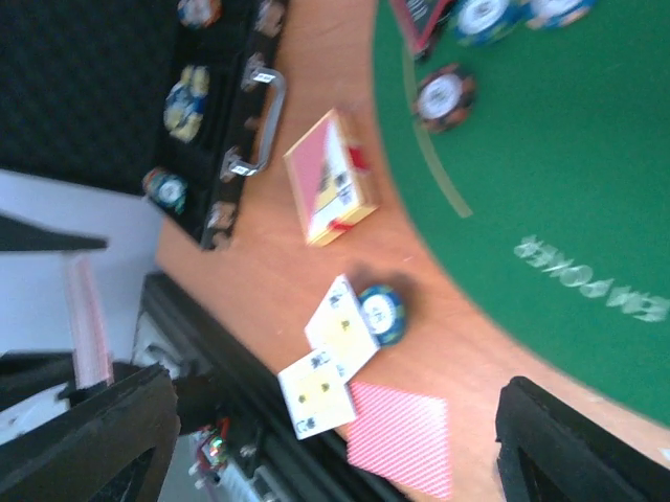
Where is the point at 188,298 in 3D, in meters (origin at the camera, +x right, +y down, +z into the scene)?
(-0.204, 0.067, 0.570)

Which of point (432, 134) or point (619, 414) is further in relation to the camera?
point (432, 134)

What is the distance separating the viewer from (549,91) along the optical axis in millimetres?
223

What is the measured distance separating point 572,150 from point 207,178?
16.13 inches

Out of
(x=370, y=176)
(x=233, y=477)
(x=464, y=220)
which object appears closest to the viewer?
(x=464, y=220)

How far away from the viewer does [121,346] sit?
70.8 centimetres

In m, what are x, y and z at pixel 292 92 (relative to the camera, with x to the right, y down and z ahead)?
(-0.042, -0.155, 0.402)

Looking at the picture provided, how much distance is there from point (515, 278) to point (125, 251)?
2.009 ft

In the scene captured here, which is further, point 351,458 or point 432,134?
point 351,458

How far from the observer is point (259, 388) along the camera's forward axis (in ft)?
1.409

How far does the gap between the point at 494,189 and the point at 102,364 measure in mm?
231

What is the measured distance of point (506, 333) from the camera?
0.770 ft

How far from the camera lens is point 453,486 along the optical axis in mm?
255

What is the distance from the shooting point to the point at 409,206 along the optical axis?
0.289m

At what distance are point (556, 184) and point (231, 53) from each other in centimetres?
39.1

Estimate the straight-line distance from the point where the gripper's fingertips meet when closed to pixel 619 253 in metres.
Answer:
0.172

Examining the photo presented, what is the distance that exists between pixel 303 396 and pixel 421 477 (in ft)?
0.420

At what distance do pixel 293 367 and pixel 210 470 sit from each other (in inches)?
8.10

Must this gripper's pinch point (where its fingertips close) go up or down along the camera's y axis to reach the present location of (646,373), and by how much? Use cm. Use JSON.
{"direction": "down", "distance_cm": 2.3}

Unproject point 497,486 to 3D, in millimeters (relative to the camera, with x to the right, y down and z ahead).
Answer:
(94, 137, 235)

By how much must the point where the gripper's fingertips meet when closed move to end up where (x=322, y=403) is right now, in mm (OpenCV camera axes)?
(-12, 95, 249)

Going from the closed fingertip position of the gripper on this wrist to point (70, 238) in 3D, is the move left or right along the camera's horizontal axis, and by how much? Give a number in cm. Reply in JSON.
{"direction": "left", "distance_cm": 14.1}

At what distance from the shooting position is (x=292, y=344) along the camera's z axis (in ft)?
1.251

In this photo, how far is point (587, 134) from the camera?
0.683 feet

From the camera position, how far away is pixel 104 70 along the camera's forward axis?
52.1cm

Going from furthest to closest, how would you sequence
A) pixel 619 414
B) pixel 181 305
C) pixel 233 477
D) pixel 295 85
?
1. pixel 181 305
2. pixel 233 477
3. pixel 295 85
4. pixel 619 414

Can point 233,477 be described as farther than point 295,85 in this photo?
Yes
